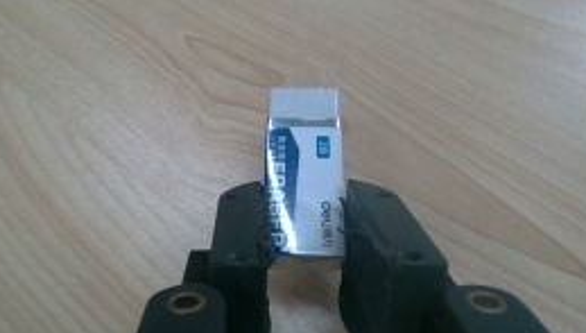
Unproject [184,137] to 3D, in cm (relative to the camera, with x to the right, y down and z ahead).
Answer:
(-3.2, -0.9, 14.3)

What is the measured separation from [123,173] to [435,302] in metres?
0.10

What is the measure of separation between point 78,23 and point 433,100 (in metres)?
0.12

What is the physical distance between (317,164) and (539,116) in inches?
3.23

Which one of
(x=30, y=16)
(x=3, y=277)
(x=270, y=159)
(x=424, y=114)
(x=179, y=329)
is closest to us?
(x=179, y=329)

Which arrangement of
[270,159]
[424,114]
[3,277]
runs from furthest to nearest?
[424,114] → [3,277] → [270,159]

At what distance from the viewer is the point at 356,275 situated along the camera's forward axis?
87 mm

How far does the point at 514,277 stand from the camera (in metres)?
0.12

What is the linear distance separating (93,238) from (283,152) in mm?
61

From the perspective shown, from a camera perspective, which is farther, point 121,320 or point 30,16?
point 30,16

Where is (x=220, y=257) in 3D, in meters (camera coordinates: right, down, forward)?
(-0.011, 0.014, 0.075)

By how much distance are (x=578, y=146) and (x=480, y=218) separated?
38 mm

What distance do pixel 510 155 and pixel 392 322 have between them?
0.280 ft

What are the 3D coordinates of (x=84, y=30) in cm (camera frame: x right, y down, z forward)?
(-7.1, -4.6, 16.4)

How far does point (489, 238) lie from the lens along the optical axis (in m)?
0.13

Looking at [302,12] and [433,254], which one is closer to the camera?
[433,254]

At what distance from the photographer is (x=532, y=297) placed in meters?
0.12

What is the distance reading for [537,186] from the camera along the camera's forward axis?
0.14m

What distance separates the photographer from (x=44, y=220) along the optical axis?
13.0 centimetres

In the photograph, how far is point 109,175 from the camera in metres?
0.14

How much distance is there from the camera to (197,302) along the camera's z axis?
6.9 cm

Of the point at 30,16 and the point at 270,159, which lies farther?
the point at 30,16

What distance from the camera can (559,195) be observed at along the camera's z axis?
0.14 metres
